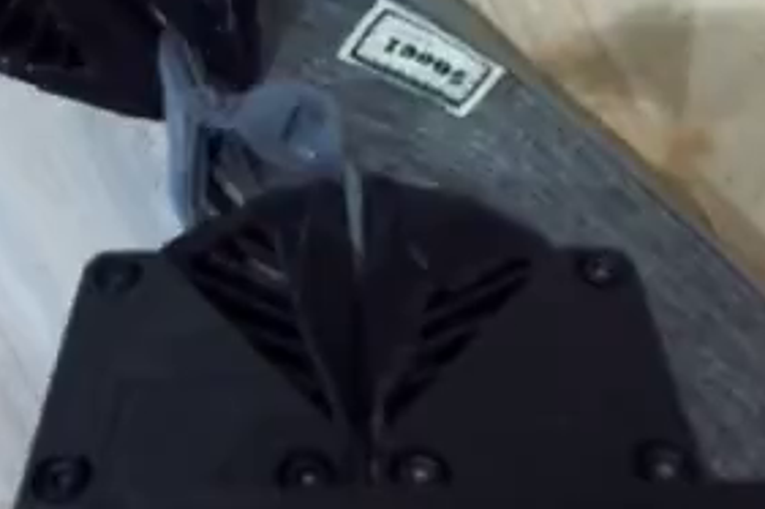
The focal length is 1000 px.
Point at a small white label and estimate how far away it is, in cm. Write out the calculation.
Location: (398, 44)
Edges: (358, 26), (489, 92)
Size in pixels = √((489 − 358)² + (92 − 26)²) = 147 px
True size ≈ 3.6 cm
Distance = focal length × true size ÷ size in pixels = 1000 × 3.6 ÷ 147 = 24.5 cm
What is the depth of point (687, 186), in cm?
26.9
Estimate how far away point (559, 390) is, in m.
0.14
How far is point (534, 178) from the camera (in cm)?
22.9
